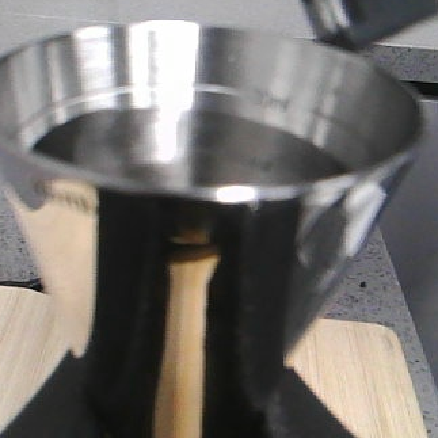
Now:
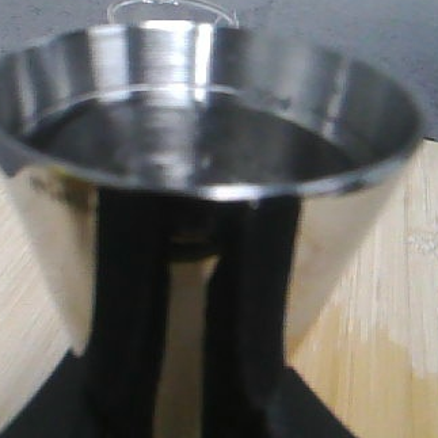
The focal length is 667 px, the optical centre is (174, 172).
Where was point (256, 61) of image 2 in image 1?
moved
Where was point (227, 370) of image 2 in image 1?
on the gripper
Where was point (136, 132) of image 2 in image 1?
moved
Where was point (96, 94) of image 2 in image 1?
moved
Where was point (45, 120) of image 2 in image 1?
moved
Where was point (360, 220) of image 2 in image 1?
moved
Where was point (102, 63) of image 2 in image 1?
moved
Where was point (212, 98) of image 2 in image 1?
moved
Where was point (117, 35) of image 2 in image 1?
moved
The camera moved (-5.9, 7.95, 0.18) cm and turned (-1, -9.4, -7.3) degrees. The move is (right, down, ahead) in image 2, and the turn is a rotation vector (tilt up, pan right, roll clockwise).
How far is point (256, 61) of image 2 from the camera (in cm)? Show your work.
In image 1: it moved, so can't triangulate
Depth by eye ≈ 10.3 cm
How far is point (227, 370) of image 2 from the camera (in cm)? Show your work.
In image 1: it moves with the camera, so can't triangulate
Depth by eye ≈ 7.0 cm
